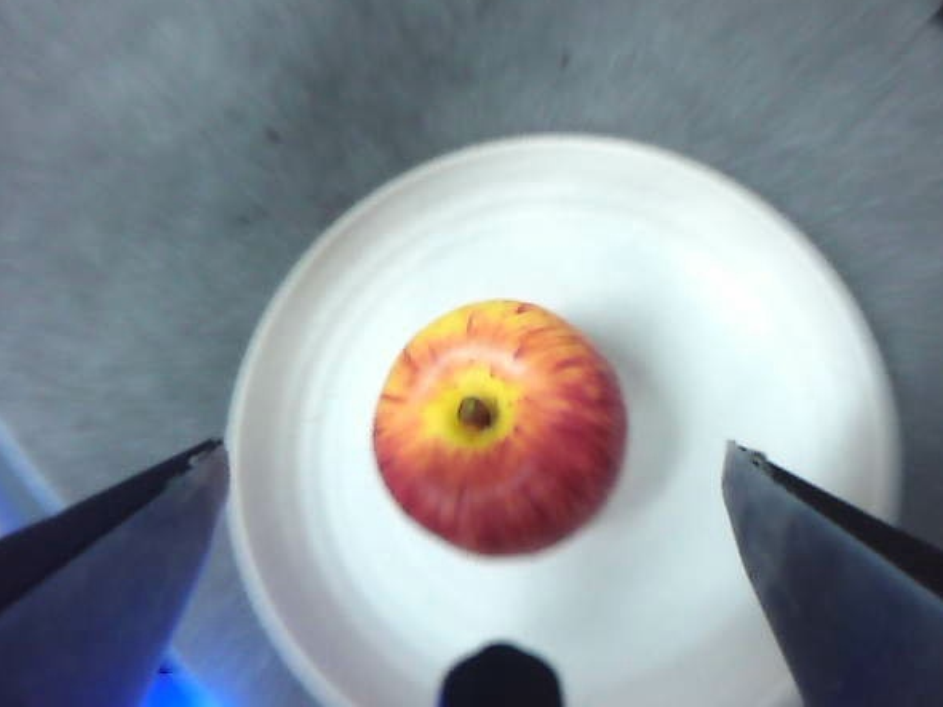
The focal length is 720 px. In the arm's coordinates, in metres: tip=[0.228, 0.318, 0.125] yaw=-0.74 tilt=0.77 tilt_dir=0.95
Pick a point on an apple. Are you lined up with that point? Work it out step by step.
Apple: pixel (499, 421)
Spot straight below the gripper: (528, 531)
Gap right in the picture ≈ -0.002 m
Gap up in the picture ≈ 0.018 m
Picture right, in the arm's axes = (cos(yaw), sin(yaw)) = (cos(-0.74), sin(-0.74)) = (0.738, -0.674)
Picture up, in the arm's axes = (-sin(yaw), cos(yaw)) = (0.674, 0.738)
Move = gap right × picture right + gap up × picture up = -0.002 × (0.738, -0.674) + 0.018 × (0.674, 0.738) = (0.011, 0.015) m
Goal = tip + move = (0.228, 0.318) + (0.011, 0.015) = (0.239, 0.333) m
Length of the move = √(0.011² + 0.015²) = 0.019 m
Lined up (within 0.02 m)? 0.019 < 0.02, so yes
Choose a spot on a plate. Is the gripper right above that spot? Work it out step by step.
Plate: pixel (736, 307)
Spot straight below the gripper: (528, 531)
Gap right in the picture ≈ 0.072 m
Gap up in the picture ≈ 0.070 m
Picture right, in the arm's axes = (cos(yaw), sin(yaw)) = (cos(-0.74), sin(-0.74)) = (0.738, -0.674)
Picture up, in the arm's axes = (-sin(yaw), cos(yaw)) = (0.674, 0.738)
Move = gap right × picture right + gap up × picture up = 0.072 × (0.738, -0.674) + 0.070 × (0.674, 0.738) = (0.100, 0.003) m
Goal = tip + move = (0.228, 0.318) + (0.100, 0.003) = (0.328, 0.321) m
Length of the move = √(0.100² + 0.003²) = 0.100 m
Lined up (within 0.02 m)? 0.100 ≥ 0.02, so no
